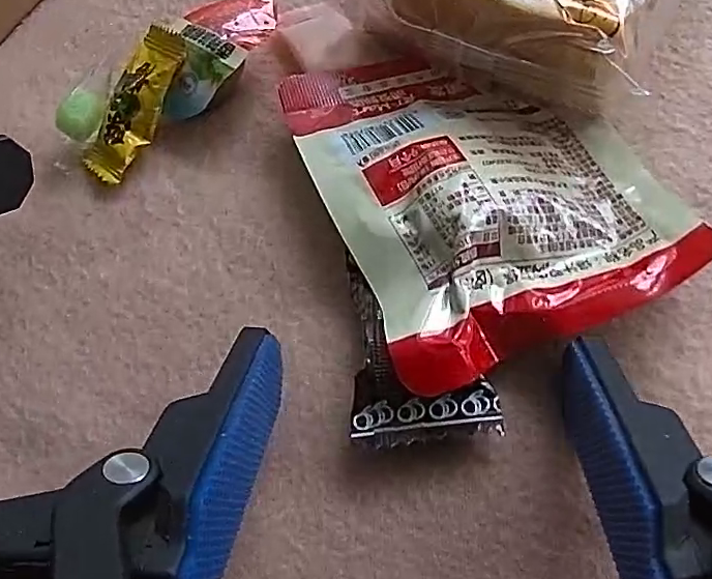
Distance from the spot at pixel column 66, row 2 to the spot at pixel column 129, row 468 in inches?
~9 inches
What's the depth of the spot at pixel column 129, row 468 in this frame in inches?
~3 inches
Tell me: the spot at pixel column 553, row 354 or the spot at pixel column 66, row 2, which is nearer the camera?
the spot at pixel column 553, row 354
